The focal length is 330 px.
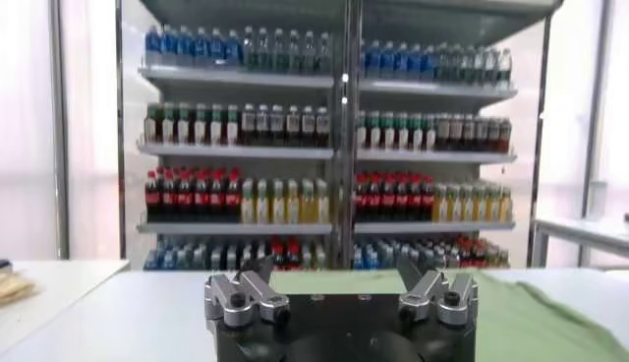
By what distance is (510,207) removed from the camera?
67.38 inches

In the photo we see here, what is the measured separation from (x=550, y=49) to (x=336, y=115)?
184.4 centimetres

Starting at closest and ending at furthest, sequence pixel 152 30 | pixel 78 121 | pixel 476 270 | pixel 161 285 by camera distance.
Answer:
pixel 161 285
pixel 476 270
pixel 152 30
pixel 78 121

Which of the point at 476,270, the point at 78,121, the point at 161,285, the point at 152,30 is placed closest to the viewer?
the point at 161,285

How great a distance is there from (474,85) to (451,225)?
0.76 meters

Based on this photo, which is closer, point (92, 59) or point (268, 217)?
point (268, 217)

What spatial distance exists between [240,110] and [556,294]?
1.37 meters

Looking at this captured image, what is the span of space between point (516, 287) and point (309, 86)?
4.016ft

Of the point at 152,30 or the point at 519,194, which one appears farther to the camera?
the point at 519,194

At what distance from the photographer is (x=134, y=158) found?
57.84 inches

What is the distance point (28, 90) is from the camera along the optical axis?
1.94 m

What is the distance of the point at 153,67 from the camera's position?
148.4 centimetres

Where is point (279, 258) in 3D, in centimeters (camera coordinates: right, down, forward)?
(-16.9, 34.5, 155.8)

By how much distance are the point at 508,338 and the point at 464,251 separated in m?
1.29

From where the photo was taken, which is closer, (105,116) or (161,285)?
(161,285)

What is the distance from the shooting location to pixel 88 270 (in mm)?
704

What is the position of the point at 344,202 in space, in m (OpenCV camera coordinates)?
(0.134, 0.071, 1.466)

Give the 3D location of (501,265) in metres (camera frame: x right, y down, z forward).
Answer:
(0.989, 0.416, 1.703)

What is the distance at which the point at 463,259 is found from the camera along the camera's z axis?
5.492ft

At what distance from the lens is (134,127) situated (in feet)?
4.76

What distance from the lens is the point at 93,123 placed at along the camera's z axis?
2.08m

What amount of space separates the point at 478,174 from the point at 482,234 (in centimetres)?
37.8

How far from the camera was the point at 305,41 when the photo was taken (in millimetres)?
1586
